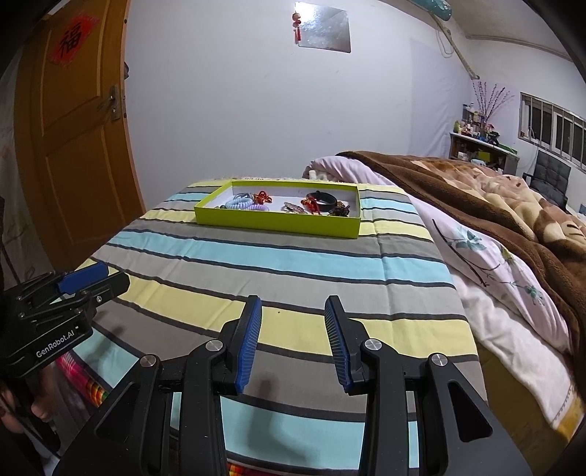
Give the depth of the point at (271, 283) relative to the camera. Use m. Return JSON.
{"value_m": 0.253}
how far the point at (271, 283) from the point at (322, 331)
Use m. Return JSON.
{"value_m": 0.084}
In this image, is the point at (322, 331) over 0.13 m away from the camera? Return JSON.
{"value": true}
Work out how much farther the point at (289, 293) lies from the camera than the point at (302, 363) does. Use m. Return JSON.
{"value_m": 0.072}
Of the point at (233, 244) and the point at (136, 290), which lies nearer to the camera? Return JSON.
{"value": "point at (136, 290)"}
Estimate the camera's range to the point at (237, 67). Use m. Return JSON.
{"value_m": 1.020}
Please determine how far apart the point at (237, 67) and the point at (302, 363) are. Use m. Return JSON.
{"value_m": 1.495}
